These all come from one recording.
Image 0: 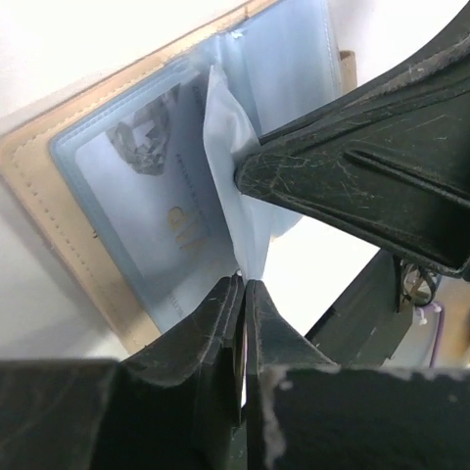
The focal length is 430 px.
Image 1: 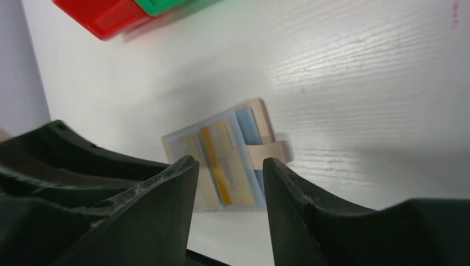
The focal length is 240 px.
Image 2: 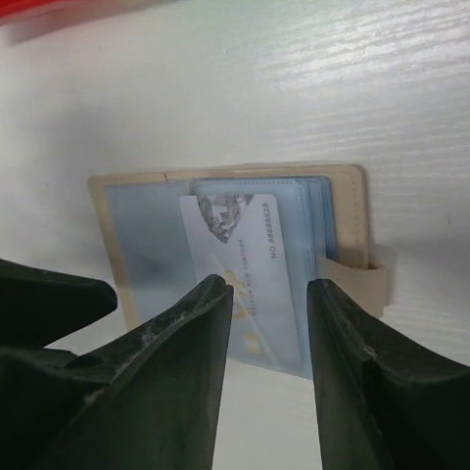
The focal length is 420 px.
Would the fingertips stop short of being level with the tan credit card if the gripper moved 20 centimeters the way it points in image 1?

No.

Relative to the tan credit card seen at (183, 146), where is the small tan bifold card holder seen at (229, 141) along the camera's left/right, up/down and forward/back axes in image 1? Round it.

6 centimeters right, 1 centimeter up, 5 centimeters back.

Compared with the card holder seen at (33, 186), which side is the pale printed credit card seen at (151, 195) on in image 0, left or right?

Right.

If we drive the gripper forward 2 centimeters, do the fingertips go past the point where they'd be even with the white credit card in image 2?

No.

